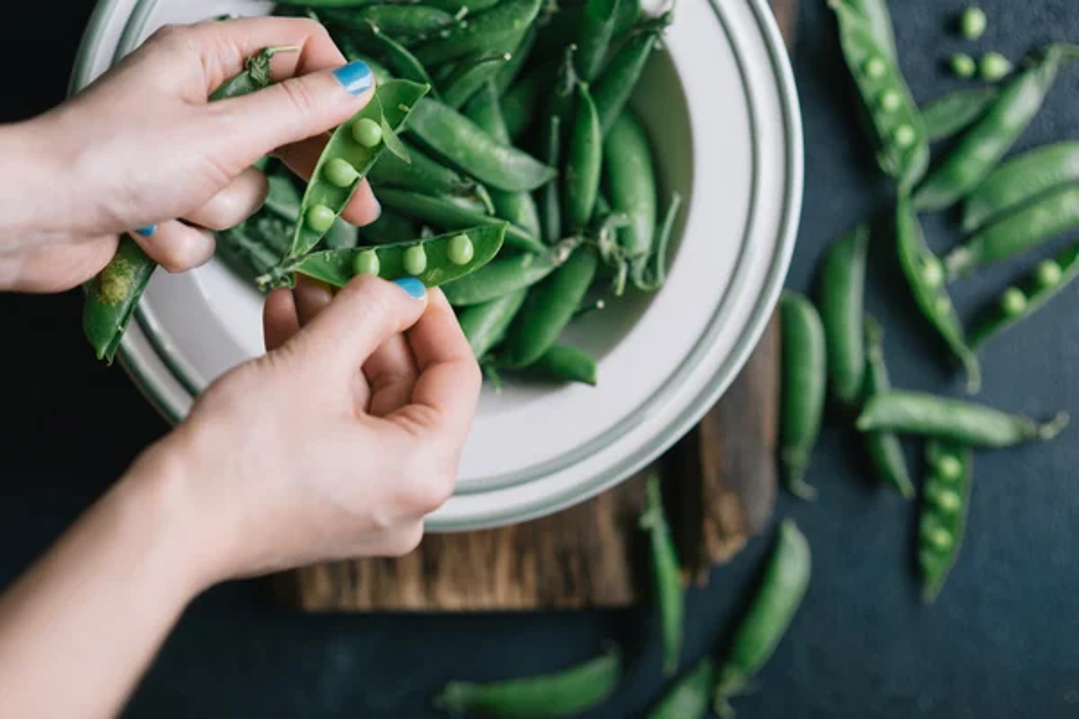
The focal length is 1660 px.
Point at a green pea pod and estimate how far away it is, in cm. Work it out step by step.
Location: (398, 259)
Endpoints: (259, 277), (500, 247)
Span in the image = √((500 - 259)² + (277 - 247)²) = 243 px
Actual span ≈ 7.8 cm
Depth = focal length × actual span / span in the image = 1660 × 7.8 / 243 = 53.3 cm
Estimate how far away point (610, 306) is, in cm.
59.7
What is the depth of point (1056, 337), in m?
0.695
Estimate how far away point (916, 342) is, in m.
0.699
